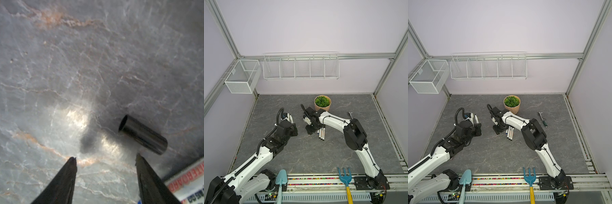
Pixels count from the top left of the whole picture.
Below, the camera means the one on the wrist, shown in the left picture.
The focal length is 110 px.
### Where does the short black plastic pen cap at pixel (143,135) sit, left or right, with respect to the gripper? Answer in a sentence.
In this image, the short black plastic pen cap at pixel (143,135) sits on the gripper's right.

